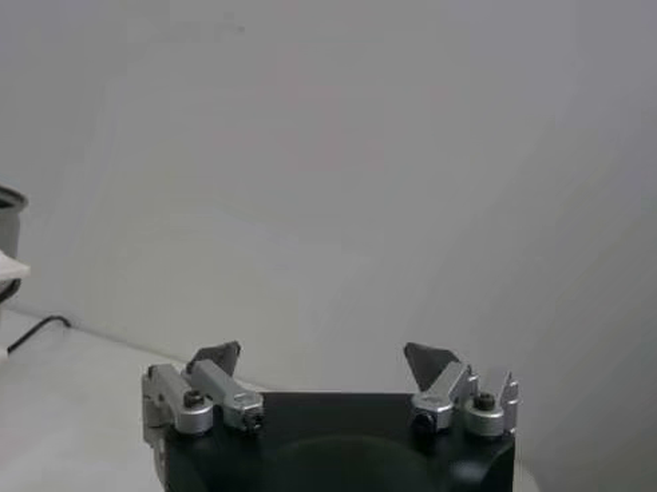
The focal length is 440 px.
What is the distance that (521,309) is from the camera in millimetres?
549

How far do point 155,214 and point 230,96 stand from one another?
0.636 feet

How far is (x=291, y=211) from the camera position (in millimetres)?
576

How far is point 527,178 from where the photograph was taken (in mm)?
531

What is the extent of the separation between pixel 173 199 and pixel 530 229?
1.523 ft

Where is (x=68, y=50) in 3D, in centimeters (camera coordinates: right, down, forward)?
(-37.4, -28.2, 60.5)

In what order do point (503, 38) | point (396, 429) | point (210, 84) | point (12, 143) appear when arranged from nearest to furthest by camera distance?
1. point (396, 429)
2. point (503, 38)
3. point (210, 84)
4. point (12, 143)

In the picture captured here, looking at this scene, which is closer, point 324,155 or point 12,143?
point 324,155

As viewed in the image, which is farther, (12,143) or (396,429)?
(12,143)

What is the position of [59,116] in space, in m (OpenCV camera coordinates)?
(-0.394, -0.189, 0.616)

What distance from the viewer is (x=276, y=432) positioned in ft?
0.463

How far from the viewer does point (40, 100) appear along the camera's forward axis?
24.34 inches

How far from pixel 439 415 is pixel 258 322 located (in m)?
0.473

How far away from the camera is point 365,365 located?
1.912 feet

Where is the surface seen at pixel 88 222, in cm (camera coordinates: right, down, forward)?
(-35.3, -3.4, 62.3)

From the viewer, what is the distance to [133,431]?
1.454 ft

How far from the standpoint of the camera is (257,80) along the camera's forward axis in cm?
56.7

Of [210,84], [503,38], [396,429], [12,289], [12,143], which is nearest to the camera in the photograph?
[396,429]

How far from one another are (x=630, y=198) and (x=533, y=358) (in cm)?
21.8

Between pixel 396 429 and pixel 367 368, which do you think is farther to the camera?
pixel 367 368

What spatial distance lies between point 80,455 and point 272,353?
26.3 centimetres

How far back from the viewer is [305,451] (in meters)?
0.131

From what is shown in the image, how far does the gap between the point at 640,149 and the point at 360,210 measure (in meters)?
0.321
